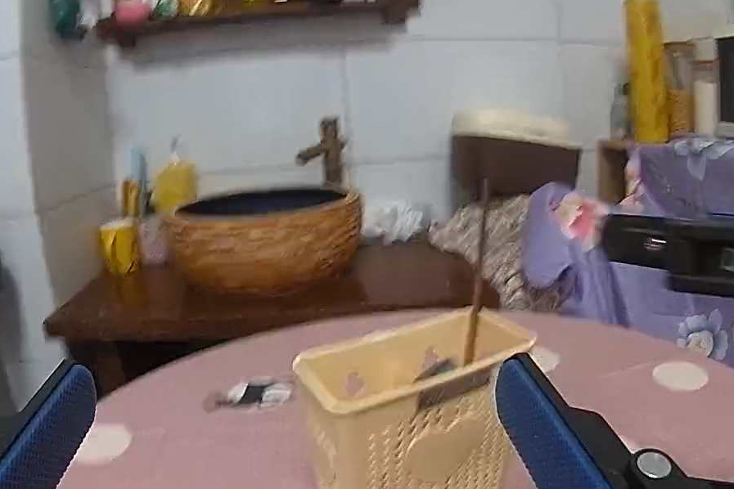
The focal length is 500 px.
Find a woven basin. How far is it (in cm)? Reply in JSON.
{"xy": [254, 240], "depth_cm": 79.3}
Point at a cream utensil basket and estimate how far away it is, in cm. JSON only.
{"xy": [409, 457], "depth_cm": 26.2}
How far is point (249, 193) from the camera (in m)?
1.115
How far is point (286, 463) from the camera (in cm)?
41.6
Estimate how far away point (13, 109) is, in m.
0.790
